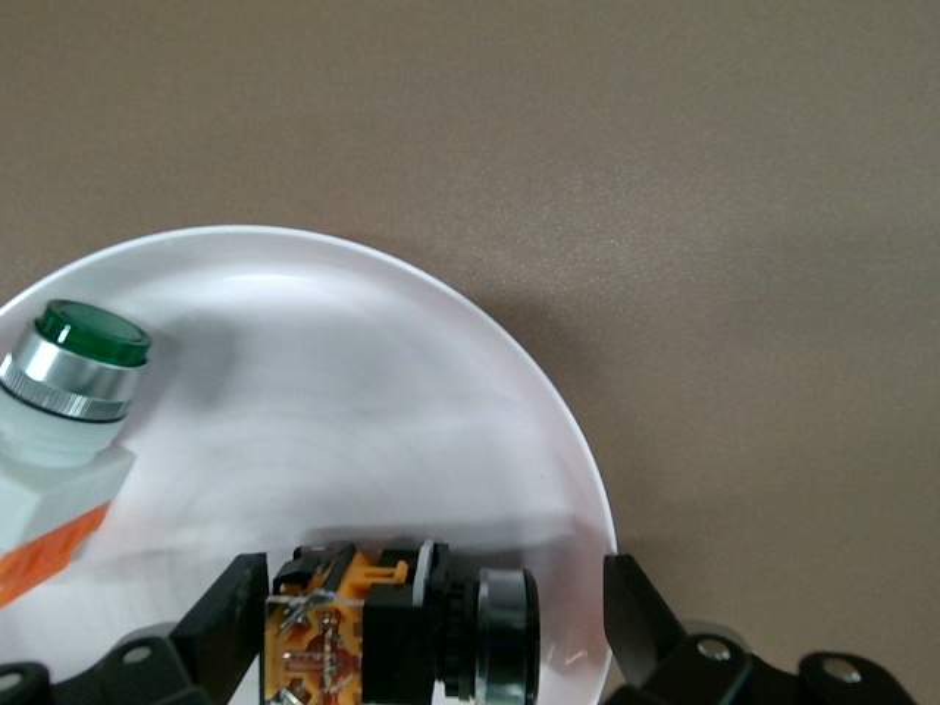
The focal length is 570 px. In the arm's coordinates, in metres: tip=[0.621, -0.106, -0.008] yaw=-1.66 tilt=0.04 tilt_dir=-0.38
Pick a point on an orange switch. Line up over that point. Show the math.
Orange switch: at (395, 639)
Spot straight below the gripper: (435, 561)
Error right in the picture ≈ -0.009 m
Error up in the picture ≈ -0.005 m
Picture right, in the arm's axes = (cos(yaw), sin(yaw)) = (cos(-1.66), sin(-1.66)) = (-0.089, -0.996)
Picture up, in the arm's axes = (-sin(yaw), cos(yaw)) = (0.996, -0.089)
Move = error right × picture right + error up × picture up = -0.009 × (-0.089, -0.996) + (-0.005) × (0.996, -0.089) = (-0.004, 0.009) m
Target = tip + move = (0.621, -0.106) + (-0.004, 0.009) = (0.617, -0.097) m
Length of the move = √((-0.004)² + 0.009²) = 0.010 m
Lined up before moving (within 0.02 m)? 0.010 < 0.02, so yes
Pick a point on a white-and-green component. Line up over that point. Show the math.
White-and-green component: at (65, 397)
Spot straight below the gripper: (435, 561)
Error right in the picture ≈ -0.081 m
Error up in the picture ≈ 0.054 m
Picture right, in the arm's axes = (cos(yaw), sin(yaw)) = (cos(-1.66), sin(-1.66)) = (-0.089, -0.996)
Picture up, in the arm's axes = (-sin(yaw), cos(yaw)) = (0.996, -0.089)
Move = error right × picture right + error up × picture up = -0.081 × (-0.089, -0.996) + 0.054 × (0.996, -0.089) = (0.061, 0.076) m
Target = tip + move = (0.621, -0.106) + (0.061, 0.076) = (0.682, -0.030) m
Length of the move = √(0.061² + 0.076²) = 0.097 m
Lined up before moving (within 0.02 m)? 0.097 ≥ 0.02, so no
